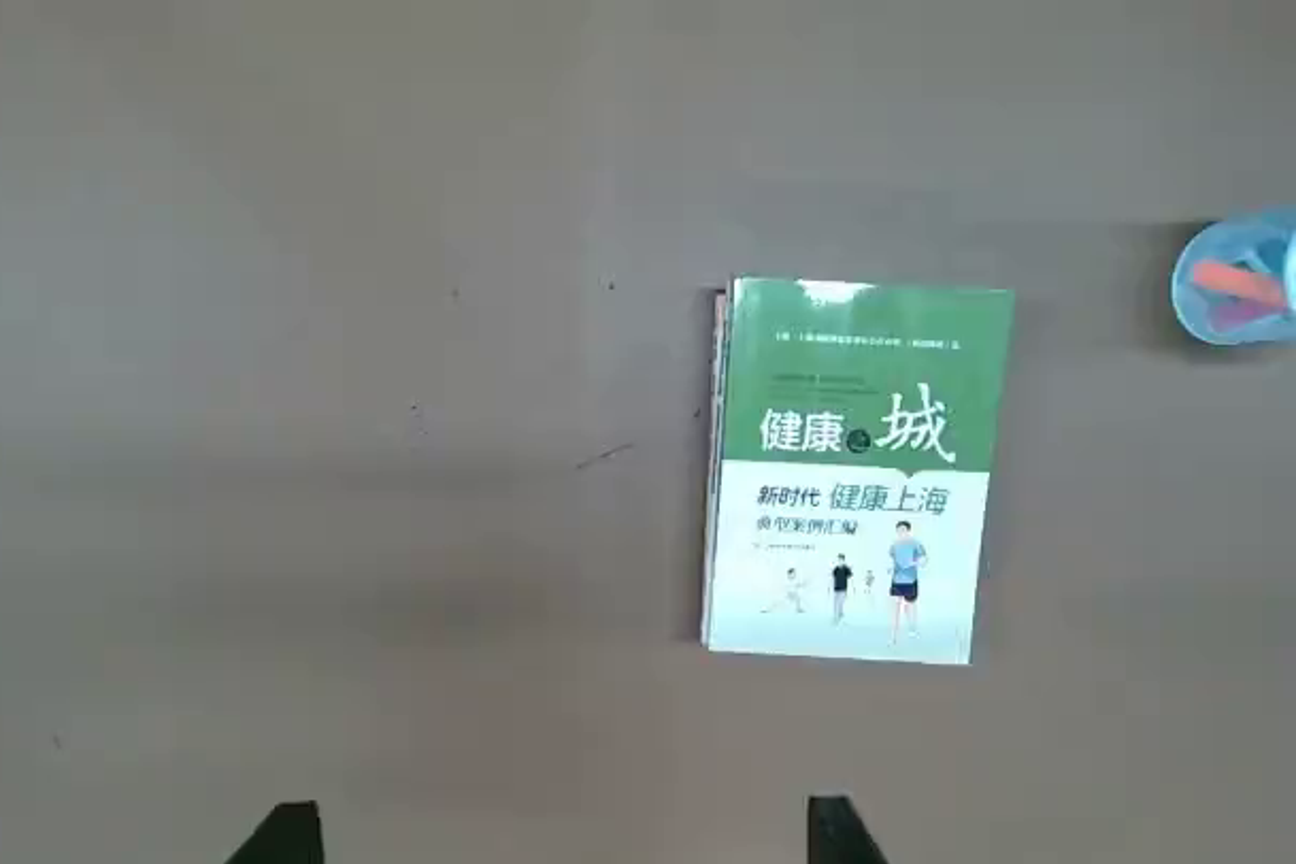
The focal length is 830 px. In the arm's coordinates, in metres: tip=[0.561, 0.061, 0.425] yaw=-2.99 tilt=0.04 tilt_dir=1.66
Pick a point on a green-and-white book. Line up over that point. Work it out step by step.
Green-and-white book: at (858, 475)
Where the gripper would land: (608, 501)
Offset right in the image ≈ 0.160 m
Offset up in the image ≈ 0.020 m
Image right, in the arm's axes = (cos(yaw), sin(yaw)) = (cos(-2.99), sin(-2.99)) = (-0.989, -0.151)
Image up, in the arm's axes = (-sin(yaw), cos(yaw)) = (0.151, -0.989)
Move = offset right × image right + offset up × image up = 0.160 × (-0.989, -0.151) + 0.020 × (0.151, -0.989) = (-0.155, -0.044) m
Goal = tip + move = (0.561, 0.061) + (-0.155, -0.044) = (0.406, 0.017) m
Length of the move = √((-0.155)² + (-0.044)²) = 0.161 m
Lined up before moving (within 0.02 m)? 0.161 ≥ 0.02, so no
